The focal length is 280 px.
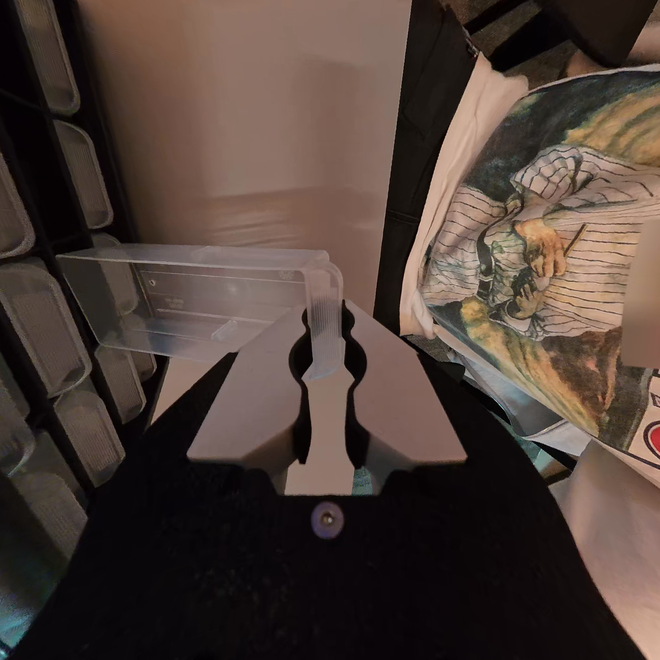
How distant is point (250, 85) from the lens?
0.214 metres

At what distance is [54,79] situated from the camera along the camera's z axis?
145 mm

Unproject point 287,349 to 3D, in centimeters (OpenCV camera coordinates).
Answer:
(-1.5, 0.7, 9.8)

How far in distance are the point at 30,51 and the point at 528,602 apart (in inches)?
10.41

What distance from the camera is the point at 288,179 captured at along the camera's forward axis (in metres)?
0.250

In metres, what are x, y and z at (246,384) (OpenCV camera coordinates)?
(-0.025, 0.016, 0.083)

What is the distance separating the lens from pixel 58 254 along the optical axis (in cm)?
13.9

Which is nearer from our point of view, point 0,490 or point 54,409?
point 0,490

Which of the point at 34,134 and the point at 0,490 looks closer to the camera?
the point at 0,490

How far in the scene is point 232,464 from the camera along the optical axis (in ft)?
0.206

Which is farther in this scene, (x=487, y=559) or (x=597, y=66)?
(x=597, y=66)

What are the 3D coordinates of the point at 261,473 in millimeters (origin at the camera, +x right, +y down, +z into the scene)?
(-15, 31, 60)

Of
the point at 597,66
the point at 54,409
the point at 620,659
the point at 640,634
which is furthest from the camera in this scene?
the point at 597,66

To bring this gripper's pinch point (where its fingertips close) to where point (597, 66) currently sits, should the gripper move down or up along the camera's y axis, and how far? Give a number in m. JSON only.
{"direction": "up", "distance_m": 0.352}

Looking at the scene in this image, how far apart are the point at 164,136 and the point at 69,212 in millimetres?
96

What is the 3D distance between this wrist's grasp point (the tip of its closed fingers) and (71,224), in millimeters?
159

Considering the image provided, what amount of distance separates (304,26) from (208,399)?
281 mm

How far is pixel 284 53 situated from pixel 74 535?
1.040 feet

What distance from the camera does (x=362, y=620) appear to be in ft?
0.129

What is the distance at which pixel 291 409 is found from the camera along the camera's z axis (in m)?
0.076

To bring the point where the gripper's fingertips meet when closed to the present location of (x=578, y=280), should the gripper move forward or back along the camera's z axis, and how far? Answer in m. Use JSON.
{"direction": "forward", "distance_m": 0.099}

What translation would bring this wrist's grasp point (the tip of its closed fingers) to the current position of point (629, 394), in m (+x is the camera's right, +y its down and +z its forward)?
(0.255, 0.070, 0.083)

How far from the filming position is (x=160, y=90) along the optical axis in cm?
19.9

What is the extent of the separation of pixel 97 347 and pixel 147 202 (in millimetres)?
128

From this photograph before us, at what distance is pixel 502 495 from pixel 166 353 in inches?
6.65

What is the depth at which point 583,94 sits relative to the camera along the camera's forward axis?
0.730ft

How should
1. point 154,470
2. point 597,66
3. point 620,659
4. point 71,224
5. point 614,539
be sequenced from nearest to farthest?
point 620,659 < point 154,470 < point 71,224 < point 614,539 < point 597,66
